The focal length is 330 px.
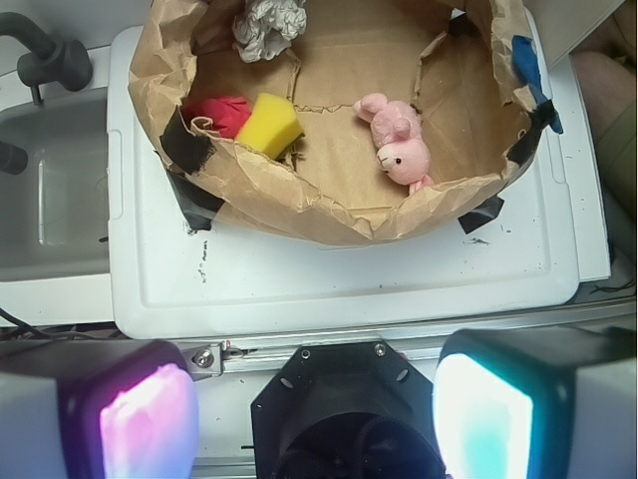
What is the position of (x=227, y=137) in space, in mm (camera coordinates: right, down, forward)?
(-57, -82, 249)

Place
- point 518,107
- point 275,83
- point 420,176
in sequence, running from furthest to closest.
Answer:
point 275,83 → point 420,176 → point 518,107

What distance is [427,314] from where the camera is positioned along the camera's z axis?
0.28m

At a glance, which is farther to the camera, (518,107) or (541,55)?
(541,55)

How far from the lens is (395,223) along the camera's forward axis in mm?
159

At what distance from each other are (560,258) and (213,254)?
30.5cm

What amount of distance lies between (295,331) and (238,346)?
0.165 feet

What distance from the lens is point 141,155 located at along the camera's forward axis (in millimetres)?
296

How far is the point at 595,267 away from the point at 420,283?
0.17m

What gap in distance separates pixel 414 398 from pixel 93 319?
0.977 feet

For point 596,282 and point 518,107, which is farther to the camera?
point 596,282

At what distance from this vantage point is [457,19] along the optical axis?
27.8cm

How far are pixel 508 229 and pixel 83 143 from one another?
1.503ft

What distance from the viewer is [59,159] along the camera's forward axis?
1.236 ft

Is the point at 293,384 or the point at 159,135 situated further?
the point at 293,384

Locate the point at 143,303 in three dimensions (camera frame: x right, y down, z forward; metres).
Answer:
(-0.141, 0.052, 0.285)

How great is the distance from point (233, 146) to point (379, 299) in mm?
180

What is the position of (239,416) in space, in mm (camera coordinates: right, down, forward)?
(-55, 150, 281)

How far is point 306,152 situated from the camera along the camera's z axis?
0.938 feet

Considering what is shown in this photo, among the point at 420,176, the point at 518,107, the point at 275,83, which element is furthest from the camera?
the point at 275,83

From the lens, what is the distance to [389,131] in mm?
248

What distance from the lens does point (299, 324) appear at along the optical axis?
280mm

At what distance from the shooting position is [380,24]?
293 millimetres
